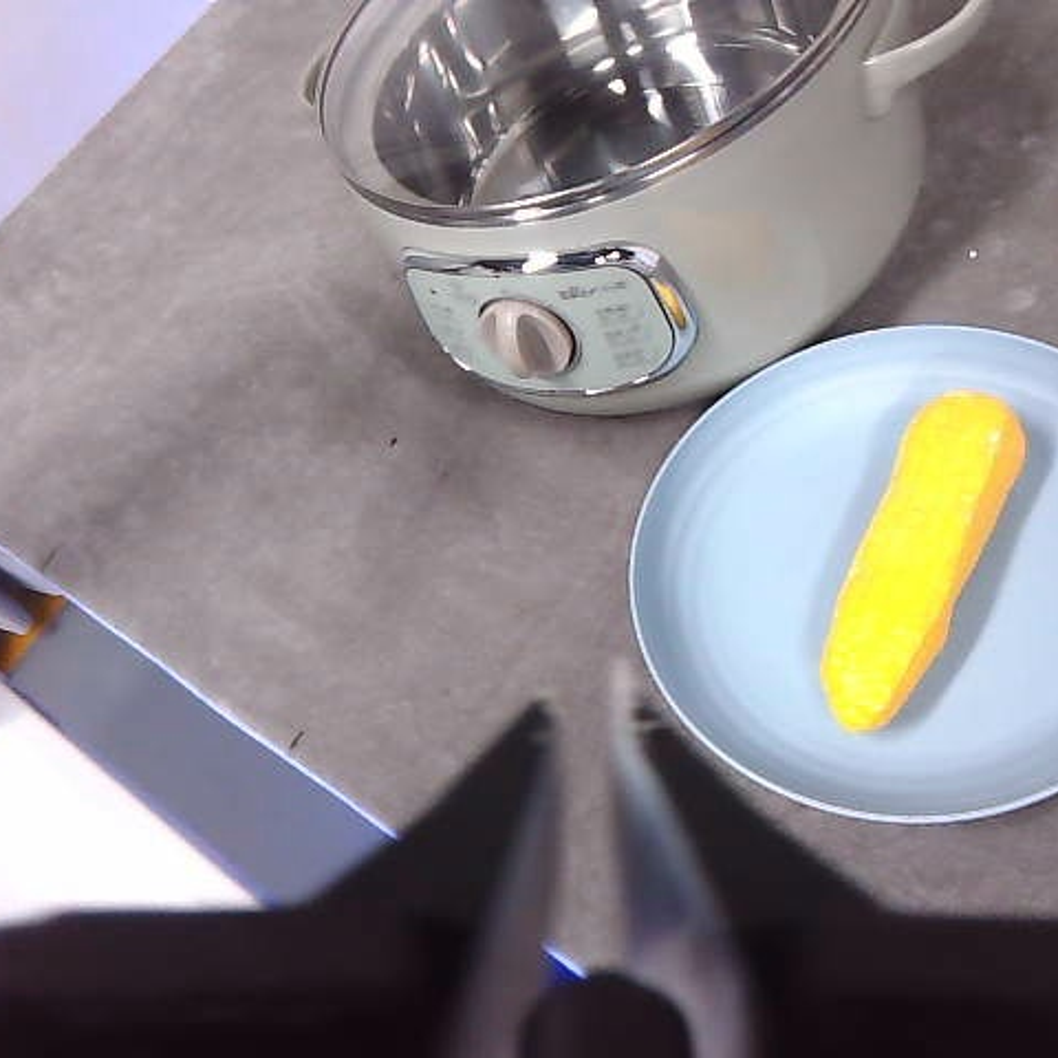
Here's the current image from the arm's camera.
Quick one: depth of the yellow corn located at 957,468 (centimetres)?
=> approximately 35.0 centimetres
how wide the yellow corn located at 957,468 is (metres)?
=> approximately 0.036 metres
